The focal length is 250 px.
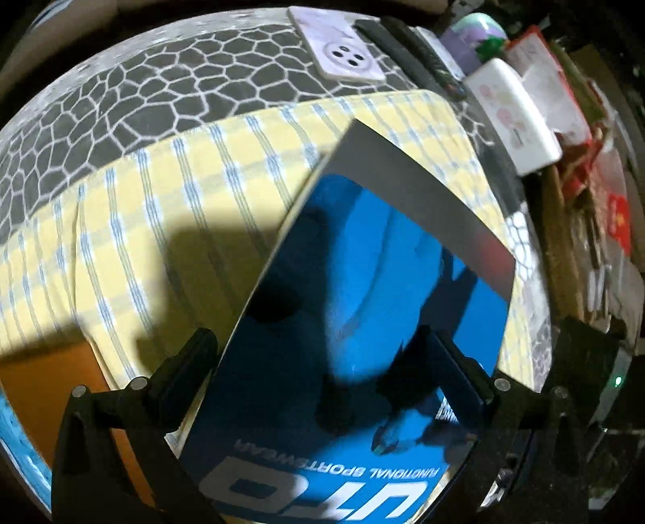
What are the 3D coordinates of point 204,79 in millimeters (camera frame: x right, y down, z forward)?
(-98, -152, 152)

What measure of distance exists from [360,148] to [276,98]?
107 mm

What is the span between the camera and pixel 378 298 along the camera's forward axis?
10.5 centimetres

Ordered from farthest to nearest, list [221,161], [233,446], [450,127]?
[450,127] → [221,161] → [233,446]

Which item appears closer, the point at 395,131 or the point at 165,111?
the point at 165,111

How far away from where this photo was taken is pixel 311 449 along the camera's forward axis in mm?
85

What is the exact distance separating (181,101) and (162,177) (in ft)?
0.237

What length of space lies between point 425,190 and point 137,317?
0.607 ft

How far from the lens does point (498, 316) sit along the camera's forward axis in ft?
0.424

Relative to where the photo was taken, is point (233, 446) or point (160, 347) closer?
point (233, 446)

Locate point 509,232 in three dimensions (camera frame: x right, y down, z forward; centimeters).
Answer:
(23.9, -3.4, 24.5)

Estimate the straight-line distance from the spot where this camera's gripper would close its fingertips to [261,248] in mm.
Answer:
58

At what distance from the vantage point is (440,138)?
21.5 cm

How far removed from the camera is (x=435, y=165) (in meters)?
0.206

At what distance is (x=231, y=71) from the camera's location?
160mm

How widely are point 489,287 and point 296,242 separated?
0.124m

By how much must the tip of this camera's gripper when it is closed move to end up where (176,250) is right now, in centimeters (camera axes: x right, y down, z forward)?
(-8.7, -4.0, 0.2)

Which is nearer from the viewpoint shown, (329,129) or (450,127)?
(329,129)

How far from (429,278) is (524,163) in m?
0.288

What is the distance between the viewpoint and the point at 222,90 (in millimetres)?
156

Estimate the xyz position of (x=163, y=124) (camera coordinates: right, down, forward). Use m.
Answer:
(-0.118, -0.101, 0.138)

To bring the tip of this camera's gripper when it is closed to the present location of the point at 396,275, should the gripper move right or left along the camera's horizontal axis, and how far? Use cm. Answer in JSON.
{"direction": "right", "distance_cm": 3.5}

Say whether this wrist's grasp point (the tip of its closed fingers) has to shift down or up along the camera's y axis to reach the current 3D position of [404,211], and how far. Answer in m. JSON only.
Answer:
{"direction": "up", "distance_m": 0.058}

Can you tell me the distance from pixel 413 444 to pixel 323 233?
0.390 feet

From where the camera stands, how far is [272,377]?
0.286 ft

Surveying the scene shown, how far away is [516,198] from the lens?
255 mm

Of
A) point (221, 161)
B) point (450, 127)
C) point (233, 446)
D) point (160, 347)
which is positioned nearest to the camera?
point (233, 446)
